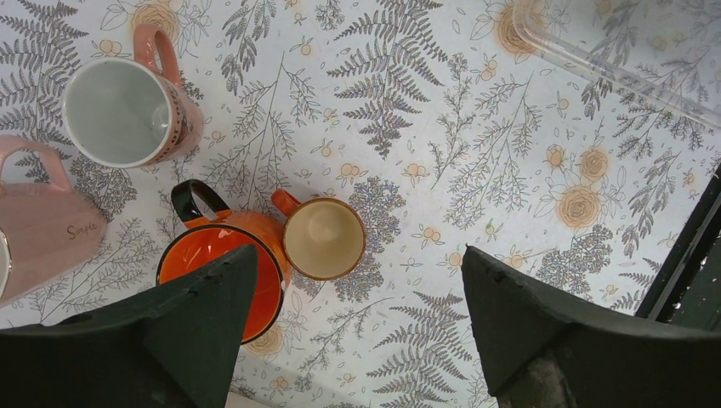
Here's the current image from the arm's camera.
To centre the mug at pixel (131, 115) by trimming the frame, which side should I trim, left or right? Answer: right
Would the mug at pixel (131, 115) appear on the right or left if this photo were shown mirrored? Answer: right
